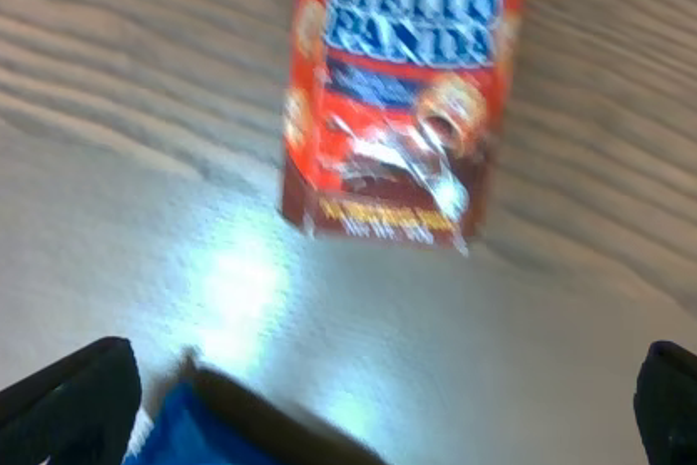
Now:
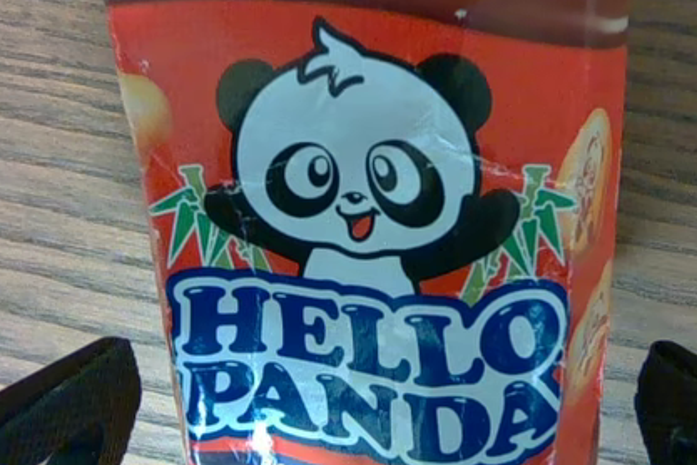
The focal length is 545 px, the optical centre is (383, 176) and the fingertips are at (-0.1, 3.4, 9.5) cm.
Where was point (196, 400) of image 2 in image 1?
[337, 29]
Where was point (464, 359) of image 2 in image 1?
[462, 12]
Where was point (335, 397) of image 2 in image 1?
[398, 35]
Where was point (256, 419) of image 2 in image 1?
[359, 48]
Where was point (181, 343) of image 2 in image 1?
out of view
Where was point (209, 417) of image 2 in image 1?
[339, 40]
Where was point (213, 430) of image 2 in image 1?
[339, 48]
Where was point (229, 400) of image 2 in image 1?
[350, 34]
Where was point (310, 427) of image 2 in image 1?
[384, 54]
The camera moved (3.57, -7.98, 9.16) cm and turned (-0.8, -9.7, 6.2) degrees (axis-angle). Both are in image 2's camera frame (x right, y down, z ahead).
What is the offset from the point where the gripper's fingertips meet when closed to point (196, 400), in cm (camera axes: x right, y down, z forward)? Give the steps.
Match in image 1: (337, 29)
Lens distortion: small
Corrected for the turn = (337, 29) rotated by (0.8, 9.7, -6.2) degrees = (413, 22)
Shift in y = 22 - 400 = -378 px
Pixels from centre = 22 - 176 = -154 px
Depth = (focal length * move down - pixels from centre * move ahead) / shift = (545 * (-7.98) - (-154) * 9.16) / (-378) = (-4349.1 - (-1410.64)) / (-378) = -2938.46 / (-378) = 7.8 cm
Right of the camera = (x - centre x) * depth / focal length = (196 - 383) * 7.8 / 545 = -2.7 cm
Down from the camera = (y - centre y) * depth / focal length = (400 - 176) * 7.8 / 545 = 3.2 cm
Offset = (right, down, depth) - fingertips = (-2.7, 3.2, 7.8) - (-0.1, 3.4, 9.5) = (-2.6, -0.2, -1.7) cm
Would the fingertips close on that exact spot? maybe
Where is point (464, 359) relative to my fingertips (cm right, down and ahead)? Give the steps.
Match in image 1: (462, 12)
Lens distortion: small
Corrected for the turn = (462, 12) rotated by (0.8, 9.7, -6.2) degrees = (540, -16)
Shift in y = -16 - 359 = -375 px
Pixels from centre = -16 - 176 = -192 px
Depth = (focal length * move down - pixels from centre * move ahead) / shift = (545 * (-7.98) - (-192) * 9.16) / (-375) = (-4349.1 - (-1758.72)) / (-375) = -2590.38 / (-375) = 6.9 cm
Right of the camera = (x - centre x) * depth / focal length = (464 - 383) * 6.9 / 545 = 1.0 cm
Down from the camera = (y - centre y) * depth / focal length = (359 - 176) * 6.9 / 545 = 2.3 cm
Offset = (right, down, depth) - fingertips = (1.0, 2.3, 6.9) - (-0.1, 3.4, 9.5) = (1.1, -1.1, -2.6) cm
Would the fingertips close on that exact spot? no
